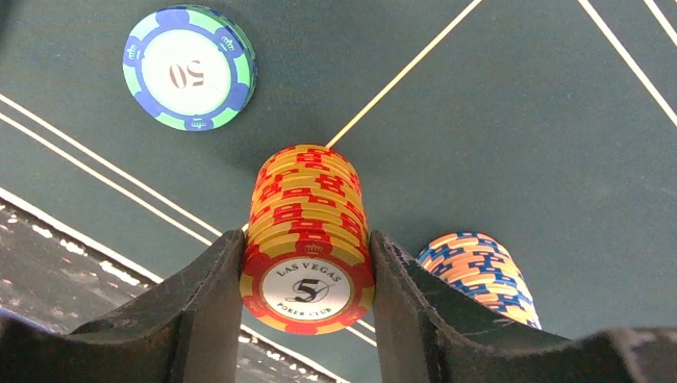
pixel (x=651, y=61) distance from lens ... 15.1cm
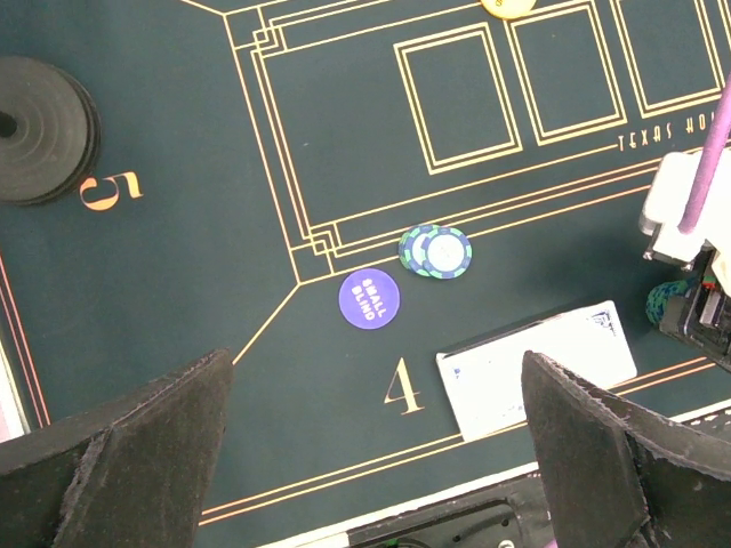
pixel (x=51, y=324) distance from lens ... 39.1cm
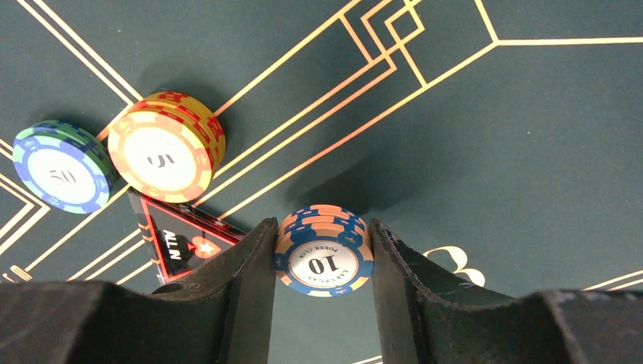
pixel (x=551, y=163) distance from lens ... 13.8cm
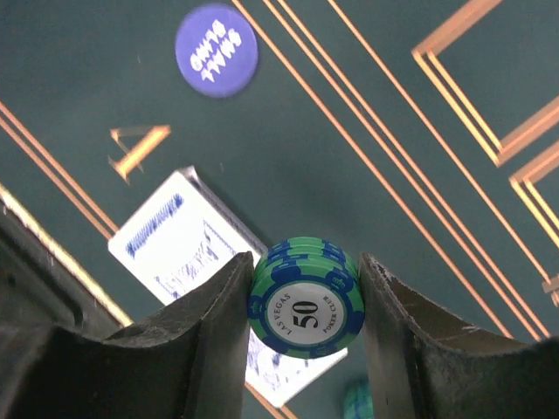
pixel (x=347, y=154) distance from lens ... 22.0cm
